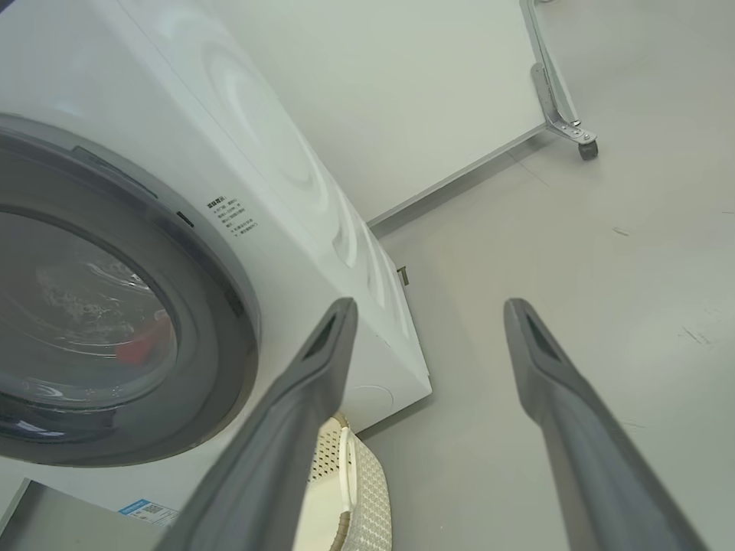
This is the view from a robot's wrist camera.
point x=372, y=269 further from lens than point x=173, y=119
Yes

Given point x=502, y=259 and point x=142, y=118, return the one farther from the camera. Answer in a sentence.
I'd go with point x=502, y=259.

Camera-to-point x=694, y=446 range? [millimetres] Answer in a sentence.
It's 384 mm away.

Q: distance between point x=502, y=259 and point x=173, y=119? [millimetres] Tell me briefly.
Close to 687 mm.

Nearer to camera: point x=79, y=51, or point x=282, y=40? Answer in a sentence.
Pretty sure it's point x=79, y=51.

